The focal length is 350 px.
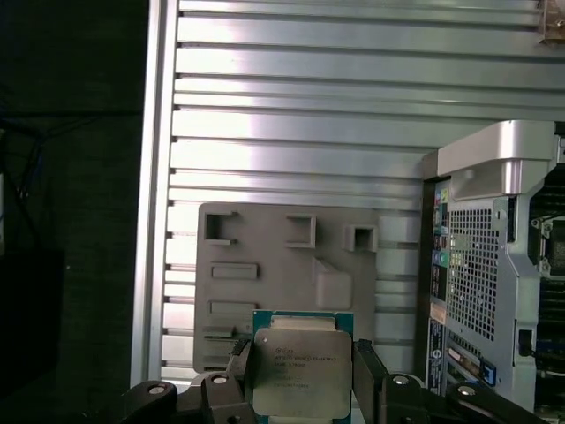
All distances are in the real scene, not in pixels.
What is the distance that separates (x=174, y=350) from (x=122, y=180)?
0.982 meters

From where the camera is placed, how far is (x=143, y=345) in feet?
1.410

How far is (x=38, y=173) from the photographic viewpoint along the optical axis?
1.264 metres

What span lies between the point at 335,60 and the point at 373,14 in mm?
75

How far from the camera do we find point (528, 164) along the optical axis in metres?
0.261

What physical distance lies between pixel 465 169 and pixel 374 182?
0.400 feet

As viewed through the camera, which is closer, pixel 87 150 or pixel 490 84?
pixel 490 84

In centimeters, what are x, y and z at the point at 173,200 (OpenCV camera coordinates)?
(-13.5, -2.0, 43.8)

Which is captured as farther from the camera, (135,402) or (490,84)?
(490,84)

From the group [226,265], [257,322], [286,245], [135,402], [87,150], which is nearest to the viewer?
[135,402]

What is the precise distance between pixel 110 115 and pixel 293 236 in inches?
41.85

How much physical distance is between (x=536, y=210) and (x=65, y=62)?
1.495 metres

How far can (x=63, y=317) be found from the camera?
1.253 metres

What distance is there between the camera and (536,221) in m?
0.407

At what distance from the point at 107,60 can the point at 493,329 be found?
1426mm

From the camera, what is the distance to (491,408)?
0.096 meters

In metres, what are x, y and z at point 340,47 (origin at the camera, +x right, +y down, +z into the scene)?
(0.073, -0.210, 0.431)

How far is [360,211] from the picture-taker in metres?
0.424

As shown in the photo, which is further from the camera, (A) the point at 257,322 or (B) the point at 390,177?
(B) the point at 390,177

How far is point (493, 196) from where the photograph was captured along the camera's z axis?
0.951ft

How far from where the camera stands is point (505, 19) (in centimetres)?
42.9

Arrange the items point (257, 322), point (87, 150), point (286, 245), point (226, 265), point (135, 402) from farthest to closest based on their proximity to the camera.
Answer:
point (87, 150), point (226, 265), point (286, 245), point (257, 322), point (135, 402)

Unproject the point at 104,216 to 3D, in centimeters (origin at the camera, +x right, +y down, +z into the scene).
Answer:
(-63.8, 0.0, 125.5)
